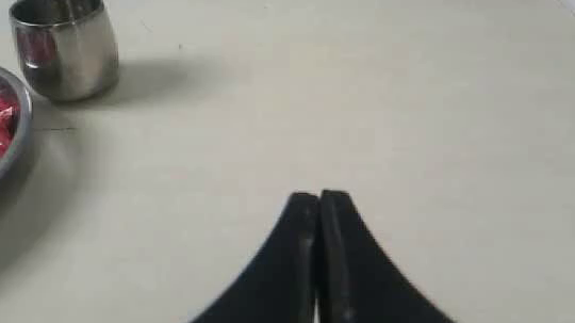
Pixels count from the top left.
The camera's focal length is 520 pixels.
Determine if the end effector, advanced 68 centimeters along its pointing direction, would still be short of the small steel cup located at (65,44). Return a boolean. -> False
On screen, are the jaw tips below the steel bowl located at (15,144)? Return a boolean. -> True.
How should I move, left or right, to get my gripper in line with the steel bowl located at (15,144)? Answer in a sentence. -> In the photo, the steel bowl located at (15,144) is found to the left of the gripper.
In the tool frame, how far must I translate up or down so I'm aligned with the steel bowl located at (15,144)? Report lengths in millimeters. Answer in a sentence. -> The TCP, moving up or down in the end effector's frame to center on the steel bowl located at (15,144), needs to go 77 millimeters down.
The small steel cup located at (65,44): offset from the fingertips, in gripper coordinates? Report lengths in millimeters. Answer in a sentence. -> The fingertips will meet the small steel cup located at (65,44) after a gripper-frame move of 190 millimeters left, 36 millimeters down and 286 millimeters forward.
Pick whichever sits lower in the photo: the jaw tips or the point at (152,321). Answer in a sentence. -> In the photo, the point at (152,321) appears lower than the jaw tips.
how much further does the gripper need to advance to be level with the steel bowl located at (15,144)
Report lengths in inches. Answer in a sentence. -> To be level with the steel bowl located at (15,144), the gripper must still advance 7.8 inches.
